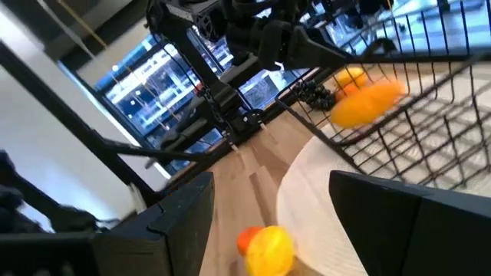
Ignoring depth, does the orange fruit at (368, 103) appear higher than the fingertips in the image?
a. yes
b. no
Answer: a.
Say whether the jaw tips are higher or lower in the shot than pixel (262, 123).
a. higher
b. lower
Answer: b.
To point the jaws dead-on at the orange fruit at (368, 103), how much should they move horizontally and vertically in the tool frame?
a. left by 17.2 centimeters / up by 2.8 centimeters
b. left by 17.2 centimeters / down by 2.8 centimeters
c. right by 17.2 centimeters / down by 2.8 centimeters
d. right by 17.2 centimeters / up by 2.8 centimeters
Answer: c.
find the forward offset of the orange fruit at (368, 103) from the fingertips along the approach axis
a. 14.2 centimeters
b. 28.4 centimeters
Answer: b.
